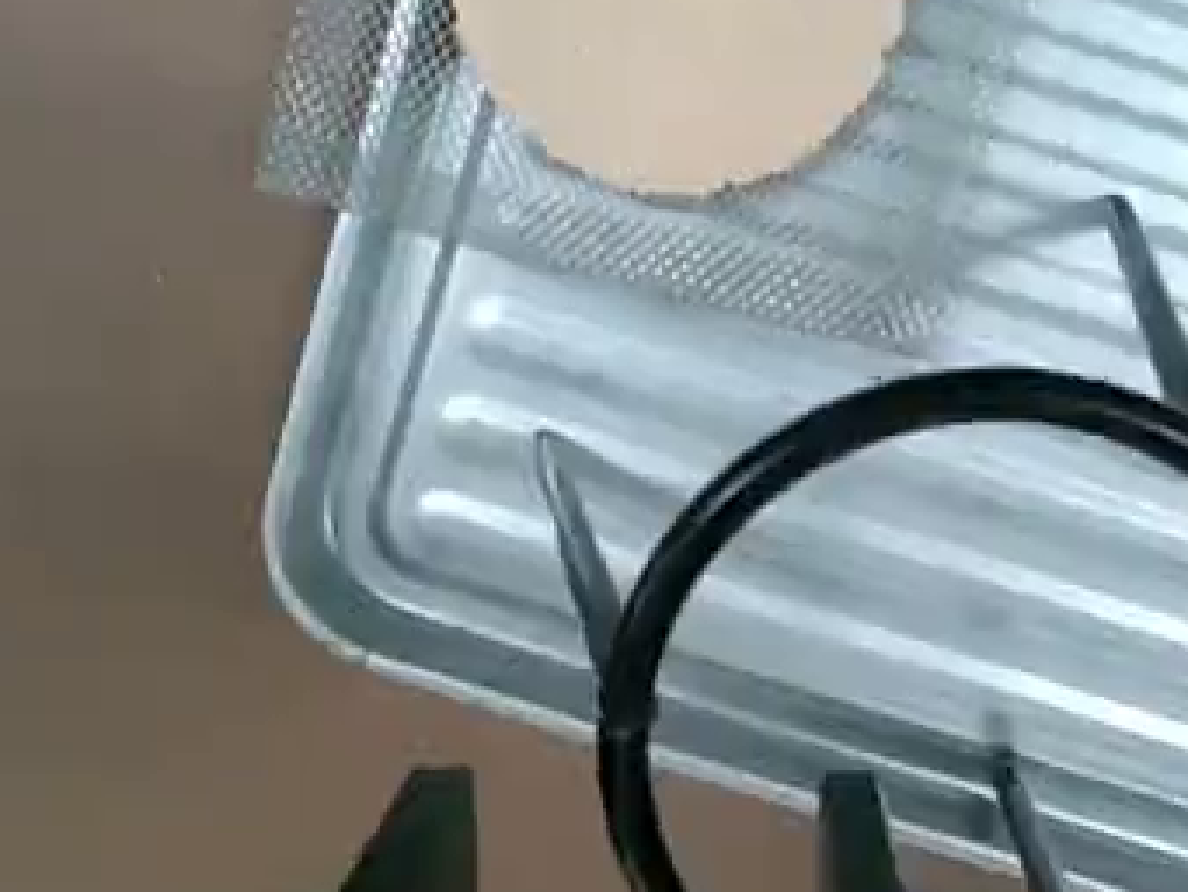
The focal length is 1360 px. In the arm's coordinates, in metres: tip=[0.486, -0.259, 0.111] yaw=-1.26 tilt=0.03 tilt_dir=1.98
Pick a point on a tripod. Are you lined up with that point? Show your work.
Tripod: at (991, 698)
Where the gripper would land: (648, 837)
Error right in the picture: about 0.057 m
Error up in the picture: about -0.023 m (measured in the arm's xy plane; from this camera angle, the point appears above the landing spot)
Picture right, in the arm's axes = (cos(yaw), sin(yaw)) = (cos(-1.26), sin(-1.26)) = (0.306, -0.952)
Picture up, in the arm's axes = (-sin(yaw), cos(yaw)) = (0.952, 0.306)
Move = error right * picture right + error up * picture up = 0.057 * (0.306, -0.952) + (-0.023) * (0.952, 0.306) = (-0.004, -0.061) m
New position = tip + move = (0.486, -0.259) + (-0.004, -0.061) = (0.482, -0.320) m
Length of the move = sqrt((-0.004)^2 + (-0.061)^2) = 0.061 m
Lined up (within 0.02 m)? 0.061 >= 0.02, so no
